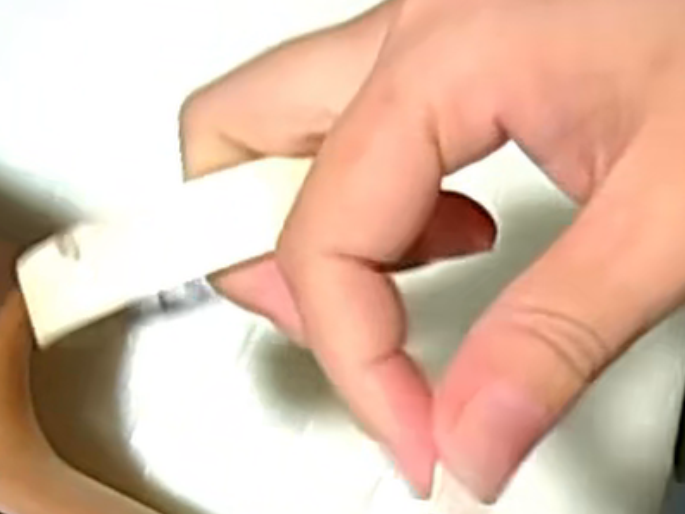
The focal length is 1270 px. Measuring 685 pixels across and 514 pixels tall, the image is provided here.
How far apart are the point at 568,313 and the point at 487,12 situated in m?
0.045

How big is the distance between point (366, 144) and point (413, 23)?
0.064 ft

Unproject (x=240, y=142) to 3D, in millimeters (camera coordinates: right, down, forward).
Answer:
(-17, -19, 213)

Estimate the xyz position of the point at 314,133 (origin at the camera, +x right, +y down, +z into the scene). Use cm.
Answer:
(-0.5, -2.0, 21.0)

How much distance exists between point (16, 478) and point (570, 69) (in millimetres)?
178

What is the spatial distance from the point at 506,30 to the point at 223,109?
5.4cm

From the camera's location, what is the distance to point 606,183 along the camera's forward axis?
0.193 meters

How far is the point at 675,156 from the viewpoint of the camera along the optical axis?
0.610 ft

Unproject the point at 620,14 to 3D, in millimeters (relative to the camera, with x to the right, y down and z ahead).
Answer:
(39, -34, 182)

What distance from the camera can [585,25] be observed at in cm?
18.2

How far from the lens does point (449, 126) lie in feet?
0.612

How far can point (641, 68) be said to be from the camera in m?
0.183

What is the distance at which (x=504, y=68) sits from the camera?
18.3 cm

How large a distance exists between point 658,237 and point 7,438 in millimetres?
177

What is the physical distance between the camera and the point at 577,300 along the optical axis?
7.48 inches

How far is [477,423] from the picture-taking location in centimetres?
18.7

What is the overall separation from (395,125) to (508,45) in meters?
0.020

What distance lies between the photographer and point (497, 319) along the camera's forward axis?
7.59 inches
